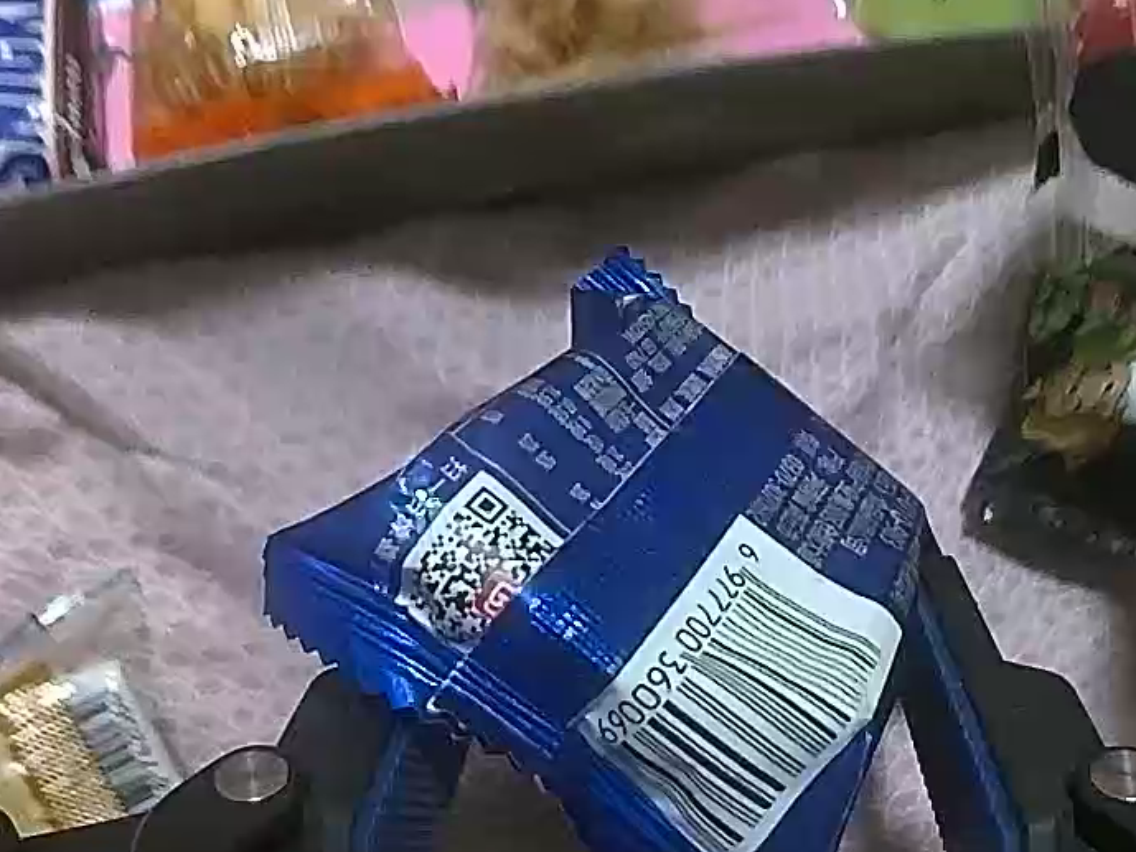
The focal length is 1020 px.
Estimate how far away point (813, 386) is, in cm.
17.0
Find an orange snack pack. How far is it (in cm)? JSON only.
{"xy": [269, 18], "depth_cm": 13.9}
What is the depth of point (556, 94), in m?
0.140
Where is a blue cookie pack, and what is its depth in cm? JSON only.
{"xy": [635, 569], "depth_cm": 9.1}
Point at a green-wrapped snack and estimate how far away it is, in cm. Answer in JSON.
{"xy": [1120, 450], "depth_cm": 15.9}
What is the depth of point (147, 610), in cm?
12.0
